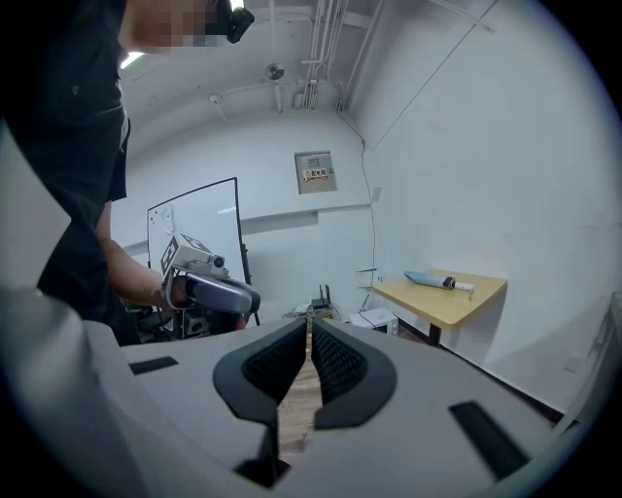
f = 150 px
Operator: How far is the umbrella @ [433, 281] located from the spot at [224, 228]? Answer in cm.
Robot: Roughly 148.5 cm.
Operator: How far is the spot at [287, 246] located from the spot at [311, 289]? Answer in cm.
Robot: Roughly 58.9 cm.
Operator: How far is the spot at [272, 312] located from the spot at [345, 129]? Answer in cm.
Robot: Roughly 258.0 cm.
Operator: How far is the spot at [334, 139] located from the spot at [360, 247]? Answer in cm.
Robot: Roughly 143.3 cm.
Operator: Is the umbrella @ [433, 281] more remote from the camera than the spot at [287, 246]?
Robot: no
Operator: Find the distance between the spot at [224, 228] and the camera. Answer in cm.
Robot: Its depth is about 108.5 cm.
